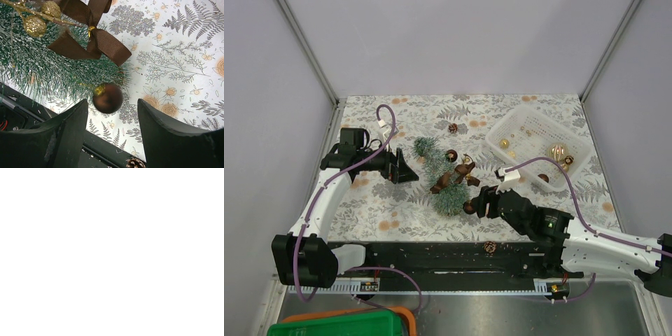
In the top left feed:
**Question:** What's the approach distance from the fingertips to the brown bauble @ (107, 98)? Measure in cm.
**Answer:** 3.0 centimetres.

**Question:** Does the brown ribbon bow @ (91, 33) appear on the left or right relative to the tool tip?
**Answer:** Left.

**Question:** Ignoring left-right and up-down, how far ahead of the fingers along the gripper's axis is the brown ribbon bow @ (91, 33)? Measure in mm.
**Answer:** 52 millimetres.

